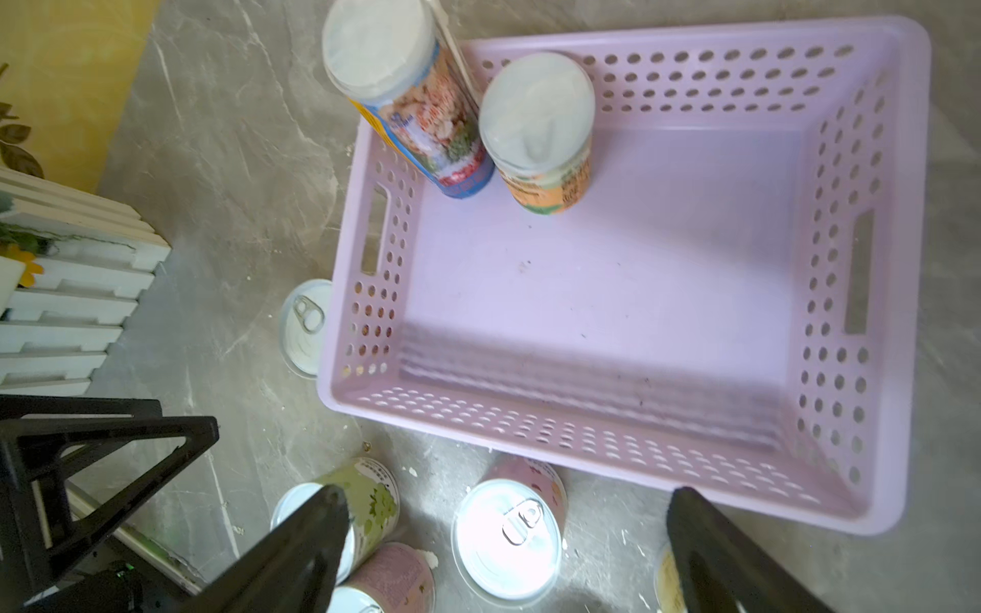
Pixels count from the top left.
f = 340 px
Q1. If I want the fingers aimed exactly at the pink can at <509, 524>, how do I shift them without going forward? No need to be exact.
A1. 0.01 m to the right, 0.14 m down.

Q2. By how much should the gripper move forward to bring its tips level with the pink can at <509, 524>? No need to be exact.
A2. 0.08 m.

